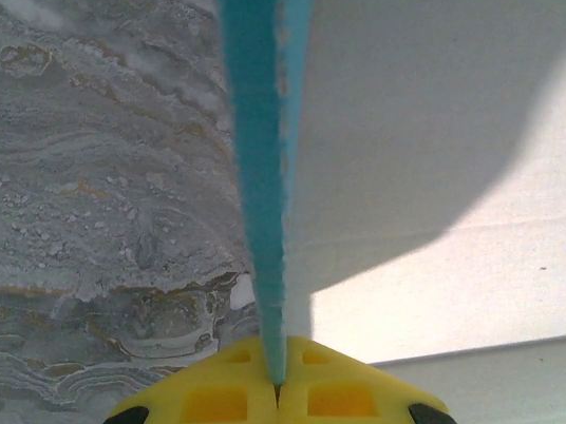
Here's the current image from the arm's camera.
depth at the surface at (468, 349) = 15 cm
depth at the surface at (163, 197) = 21 cm
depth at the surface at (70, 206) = 20 cm
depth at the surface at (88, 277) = 20 cm
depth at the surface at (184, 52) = 22 cm
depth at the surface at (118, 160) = 20 cm
